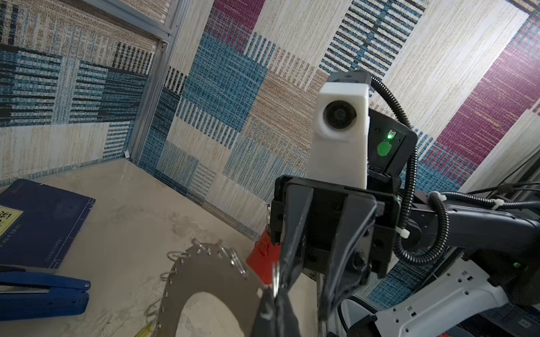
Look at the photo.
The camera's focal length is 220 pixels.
Prompt: How far is pixel (213, 159) from pixel (23, 244)? [inches] Format: JSON
Response: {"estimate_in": 17.6}

Prompt: How far into the scene is the blue book, counting from the camera? [inches] Format: JSON
Response: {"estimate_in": 15.7}

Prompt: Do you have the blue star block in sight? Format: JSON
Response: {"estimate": false}

